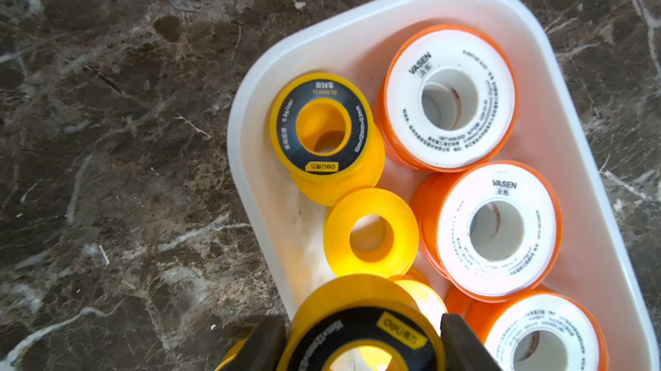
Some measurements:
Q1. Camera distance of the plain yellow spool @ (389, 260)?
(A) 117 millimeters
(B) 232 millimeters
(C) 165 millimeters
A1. (C)

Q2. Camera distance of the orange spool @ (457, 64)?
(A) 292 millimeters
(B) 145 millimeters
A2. (B)

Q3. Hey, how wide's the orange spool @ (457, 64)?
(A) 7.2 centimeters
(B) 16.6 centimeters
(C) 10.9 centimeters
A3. (A)

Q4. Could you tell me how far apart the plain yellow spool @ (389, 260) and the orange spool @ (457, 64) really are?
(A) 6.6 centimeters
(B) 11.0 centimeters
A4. (B)

